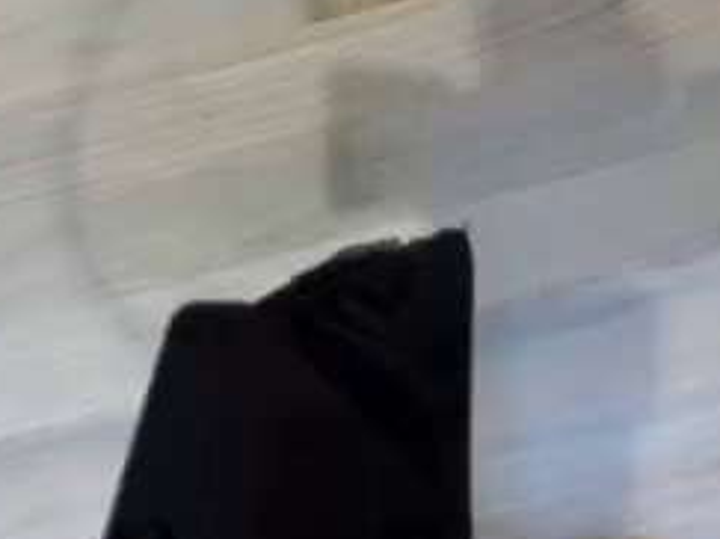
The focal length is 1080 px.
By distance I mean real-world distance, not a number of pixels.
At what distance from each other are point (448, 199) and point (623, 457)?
14.3 cm

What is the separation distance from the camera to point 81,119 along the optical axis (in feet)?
1.516

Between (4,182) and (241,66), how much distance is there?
11.1cm

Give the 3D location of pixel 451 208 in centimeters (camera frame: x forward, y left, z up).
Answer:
(46.4, -4.0, 2.6)

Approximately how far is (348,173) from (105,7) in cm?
12.1

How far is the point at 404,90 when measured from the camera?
453 millimetres

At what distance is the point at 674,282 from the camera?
1.537 feet

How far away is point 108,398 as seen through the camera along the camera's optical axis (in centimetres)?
49.0

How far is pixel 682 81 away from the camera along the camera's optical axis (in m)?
0.448

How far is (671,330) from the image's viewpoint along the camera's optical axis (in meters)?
0.473

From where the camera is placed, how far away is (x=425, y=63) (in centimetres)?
45.0

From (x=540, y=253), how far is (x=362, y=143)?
9.1cm

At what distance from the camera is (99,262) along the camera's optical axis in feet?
1.562

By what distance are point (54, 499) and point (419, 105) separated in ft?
0.776

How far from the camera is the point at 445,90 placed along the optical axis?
1.485ft

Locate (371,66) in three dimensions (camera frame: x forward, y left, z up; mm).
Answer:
(452, -5, 86)

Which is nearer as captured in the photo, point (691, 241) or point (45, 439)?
point (691, 241)

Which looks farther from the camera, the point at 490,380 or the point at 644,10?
the point at 490,380

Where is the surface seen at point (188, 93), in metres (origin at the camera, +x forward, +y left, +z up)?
(0.458, 0.071, 0.074)

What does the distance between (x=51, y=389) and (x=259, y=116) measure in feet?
0.491

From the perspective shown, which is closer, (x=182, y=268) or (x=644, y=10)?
(x=644, y=10)
